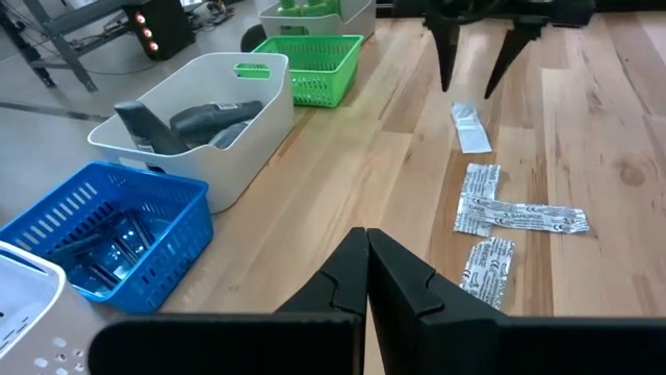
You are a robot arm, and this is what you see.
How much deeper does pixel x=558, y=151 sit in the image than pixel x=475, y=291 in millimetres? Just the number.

93

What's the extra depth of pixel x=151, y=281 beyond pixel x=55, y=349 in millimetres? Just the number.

59

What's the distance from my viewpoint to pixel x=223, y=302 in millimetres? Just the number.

262

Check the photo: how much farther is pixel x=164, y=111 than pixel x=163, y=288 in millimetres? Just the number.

130

